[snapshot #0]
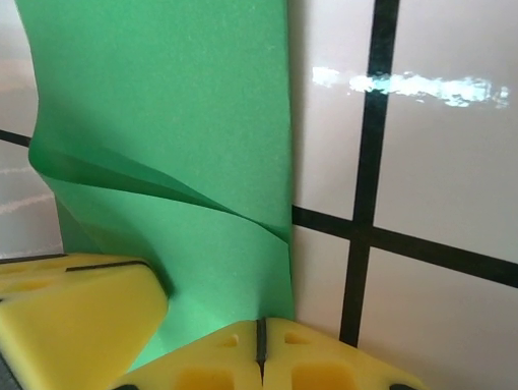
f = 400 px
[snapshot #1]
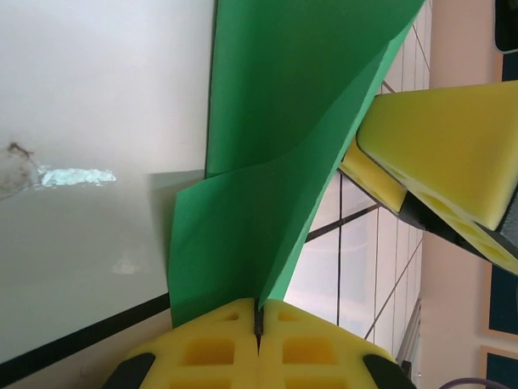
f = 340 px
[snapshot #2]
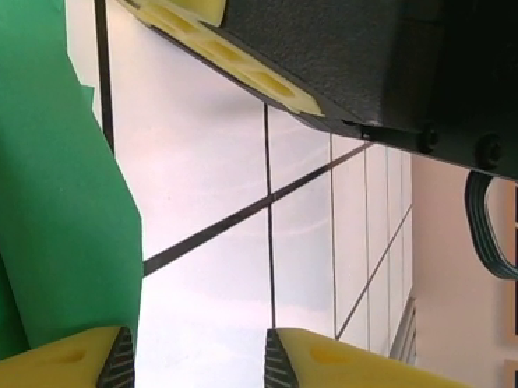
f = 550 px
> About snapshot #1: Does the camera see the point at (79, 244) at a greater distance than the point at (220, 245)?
No.
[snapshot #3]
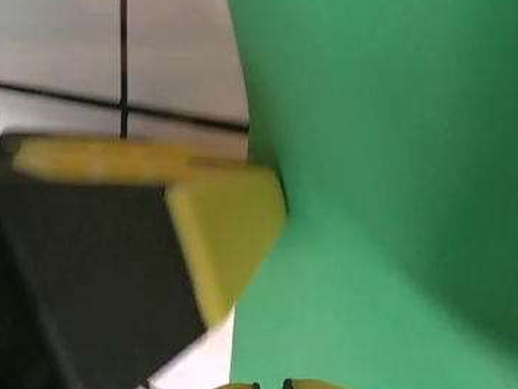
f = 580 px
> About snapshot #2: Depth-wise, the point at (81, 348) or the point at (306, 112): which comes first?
The point at (81, 348).
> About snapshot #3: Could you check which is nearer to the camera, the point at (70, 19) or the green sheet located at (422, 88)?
The green sheet located at (422, 88).
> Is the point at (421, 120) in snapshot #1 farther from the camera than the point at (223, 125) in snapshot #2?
No.
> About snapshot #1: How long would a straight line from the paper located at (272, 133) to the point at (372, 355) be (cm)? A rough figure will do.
6 cm.
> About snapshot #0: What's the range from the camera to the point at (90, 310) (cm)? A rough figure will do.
9 cm.
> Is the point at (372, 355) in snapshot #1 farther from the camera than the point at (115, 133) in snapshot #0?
No.
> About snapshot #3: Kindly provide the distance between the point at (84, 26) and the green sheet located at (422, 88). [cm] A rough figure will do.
13 cm.
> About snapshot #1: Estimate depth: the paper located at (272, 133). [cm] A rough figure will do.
9 cm.
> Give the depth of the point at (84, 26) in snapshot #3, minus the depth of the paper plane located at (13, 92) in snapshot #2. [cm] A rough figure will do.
12 cm.
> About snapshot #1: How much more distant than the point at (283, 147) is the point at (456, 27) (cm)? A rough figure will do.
51 cm.
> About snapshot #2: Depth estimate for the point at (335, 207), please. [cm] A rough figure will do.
32 cm.
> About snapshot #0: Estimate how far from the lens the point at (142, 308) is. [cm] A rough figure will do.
10 cm.
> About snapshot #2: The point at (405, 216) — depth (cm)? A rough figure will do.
62 cm.
